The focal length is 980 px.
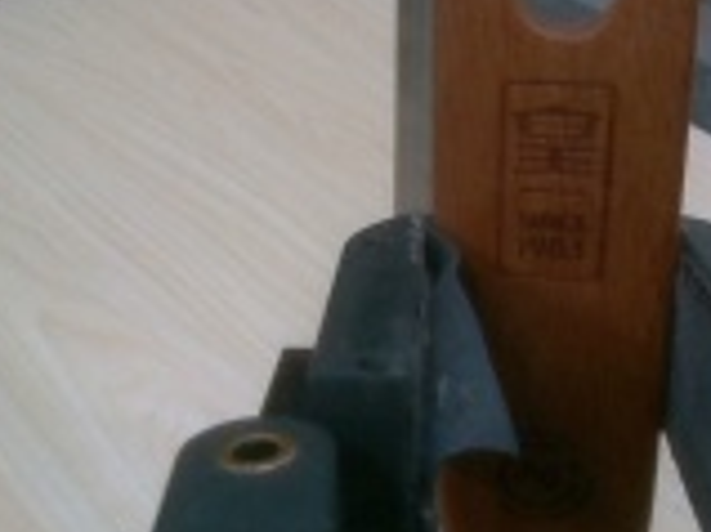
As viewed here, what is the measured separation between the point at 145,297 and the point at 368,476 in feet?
1.273

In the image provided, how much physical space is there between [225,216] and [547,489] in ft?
1.321

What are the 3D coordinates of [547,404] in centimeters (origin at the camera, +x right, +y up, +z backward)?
(1.9, -1.4, -9.5)

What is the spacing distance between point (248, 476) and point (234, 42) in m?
0.559

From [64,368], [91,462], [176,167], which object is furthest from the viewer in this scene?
[176,167]

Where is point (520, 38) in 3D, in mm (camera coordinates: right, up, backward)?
(15, 21, -87)

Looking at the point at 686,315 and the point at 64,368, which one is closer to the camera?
the point at 686,315

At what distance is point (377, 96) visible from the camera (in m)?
0.563

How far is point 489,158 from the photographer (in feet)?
0.296

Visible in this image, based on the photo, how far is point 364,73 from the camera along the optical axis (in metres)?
0.578

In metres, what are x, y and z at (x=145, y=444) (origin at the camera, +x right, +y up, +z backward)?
(-0.081, -0.070, -0.395)

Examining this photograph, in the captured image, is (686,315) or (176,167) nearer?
(686,315)

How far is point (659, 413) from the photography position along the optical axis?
3.74 inches

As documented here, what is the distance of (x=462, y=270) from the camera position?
0.094m

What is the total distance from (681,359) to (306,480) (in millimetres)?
42

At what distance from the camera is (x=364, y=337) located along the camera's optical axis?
7.9 centimetres

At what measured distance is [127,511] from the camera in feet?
1.226

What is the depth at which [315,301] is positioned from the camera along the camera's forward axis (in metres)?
0.449

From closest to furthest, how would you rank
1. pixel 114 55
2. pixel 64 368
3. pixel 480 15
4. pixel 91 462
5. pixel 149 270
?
pixel 480 15, pixel 91 462, pixel 64 368, pixel 149 270, pixel 114 55

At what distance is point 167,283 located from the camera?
457mm

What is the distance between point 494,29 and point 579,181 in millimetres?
16

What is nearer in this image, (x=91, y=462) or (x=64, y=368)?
(x=91, y=462)
